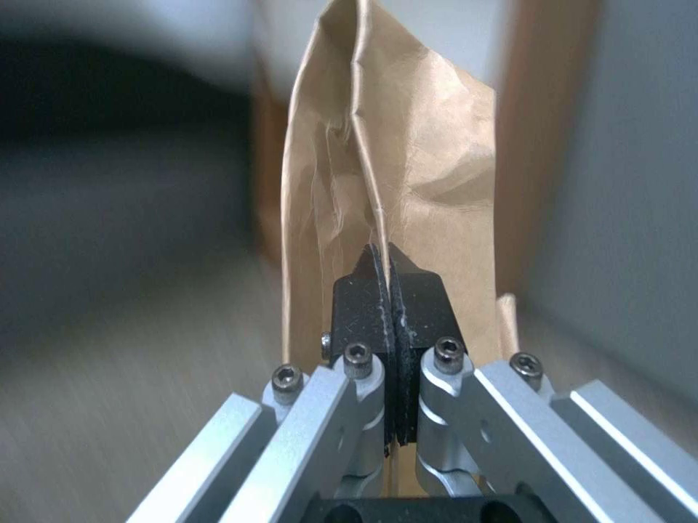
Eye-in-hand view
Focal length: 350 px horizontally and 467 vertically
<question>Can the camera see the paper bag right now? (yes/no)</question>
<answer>yes</answer>
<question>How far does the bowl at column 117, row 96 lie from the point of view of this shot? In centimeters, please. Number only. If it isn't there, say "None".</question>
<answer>None</answer>
